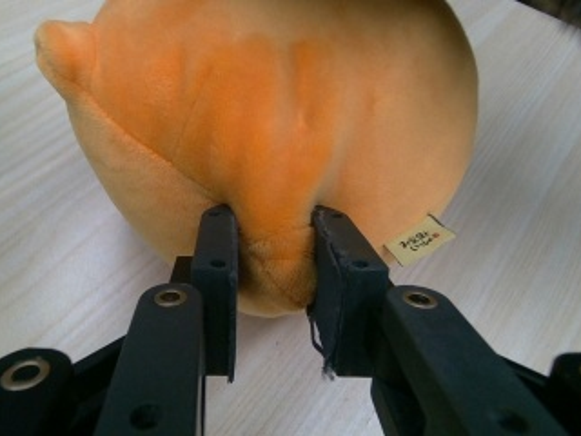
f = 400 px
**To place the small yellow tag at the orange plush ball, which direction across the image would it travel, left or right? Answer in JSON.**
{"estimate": "left"}

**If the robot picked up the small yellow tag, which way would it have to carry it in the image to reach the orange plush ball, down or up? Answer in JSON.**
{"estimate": "up"}

